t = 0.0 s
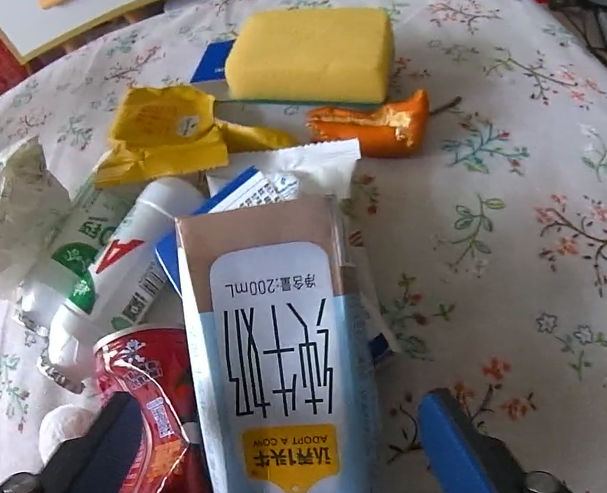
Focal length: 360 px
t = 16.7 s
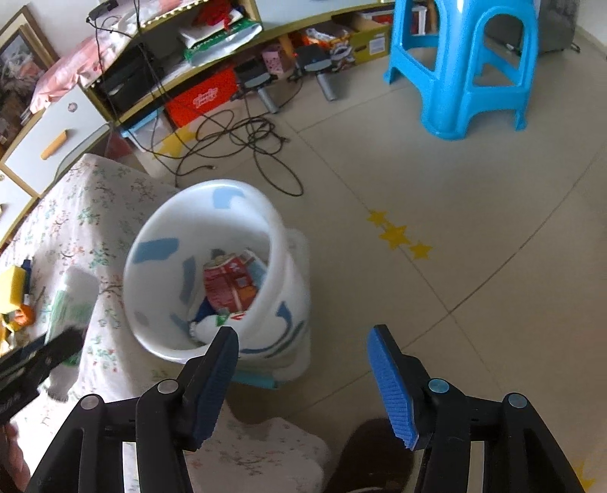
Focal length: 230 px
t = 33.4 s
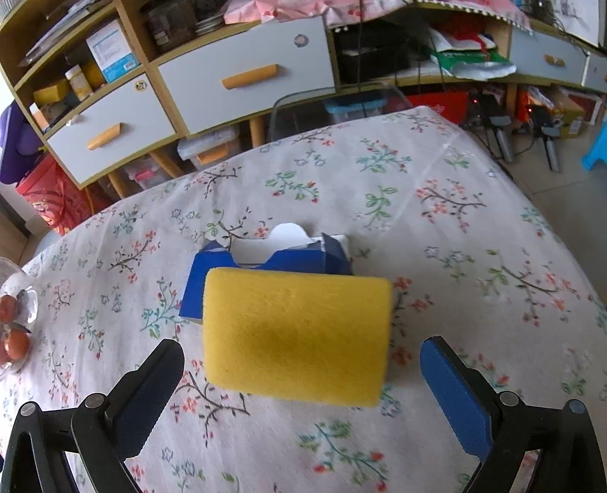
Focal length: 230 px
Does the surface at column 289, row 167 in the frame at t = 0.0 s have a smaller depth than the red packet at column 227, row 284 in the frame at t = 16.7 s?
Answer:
yes
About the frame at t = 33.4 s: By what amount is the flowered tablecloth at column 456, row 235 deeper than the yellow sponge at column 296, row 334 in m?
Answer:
0.064 metres
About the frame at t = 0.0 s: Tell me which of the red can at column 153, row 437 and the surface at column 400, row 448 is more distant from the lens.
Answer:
the surface at column 400, row 448
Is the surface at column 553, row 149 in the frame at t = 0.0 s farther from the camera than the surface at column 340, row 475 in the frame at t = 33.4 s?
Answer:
yes
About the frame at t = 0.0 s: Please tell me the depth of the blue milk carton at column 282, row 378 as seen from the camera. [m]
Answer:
0.105 metres
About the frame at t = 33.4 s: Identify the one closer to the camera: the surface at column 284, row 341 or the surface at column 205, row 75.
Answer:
the surface at column 284, row 341
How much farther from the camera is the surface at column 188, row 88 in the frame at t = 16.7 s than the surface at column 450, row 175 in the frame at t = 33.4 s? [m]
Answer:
0.495 metres
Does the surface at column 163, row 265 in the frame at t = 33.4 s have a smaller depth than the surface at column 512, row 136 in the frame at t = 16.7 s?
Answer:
yes
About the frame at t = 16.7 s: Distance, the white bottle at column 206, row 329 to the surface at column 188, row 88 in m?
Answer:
0.806 metres
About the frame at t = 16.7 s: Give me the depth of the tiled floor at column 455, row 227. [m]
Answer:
0.490 metres
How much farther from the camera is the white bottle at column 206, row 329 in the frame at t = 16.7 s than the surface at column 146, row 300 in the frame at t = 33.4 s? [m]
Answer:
0.095 metres
